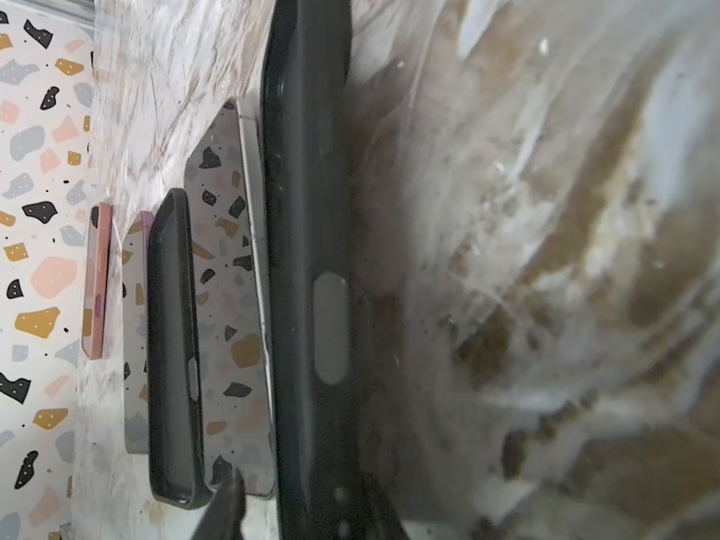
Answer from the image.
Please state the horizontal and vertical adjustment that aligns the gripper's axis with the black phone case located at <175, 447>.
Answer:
Go 6.1 centimetres left and 10.9 centimetres down.
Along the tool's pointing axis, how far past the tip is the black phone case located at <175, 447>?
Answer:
10.4 centimetres in the pointing direction.
